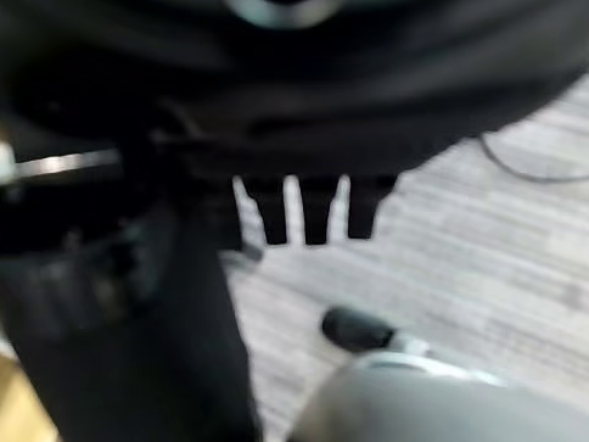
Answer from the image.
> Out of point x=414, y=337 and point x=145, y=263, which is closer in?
Point x=145, y=263.
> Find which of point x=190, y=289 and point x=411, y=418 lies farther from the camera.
Point x=411, y=418.
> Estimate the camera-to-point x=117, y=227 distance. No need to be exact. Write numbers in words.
Seventy-two millimetres.
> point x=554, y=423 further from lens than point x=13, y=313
Yes.
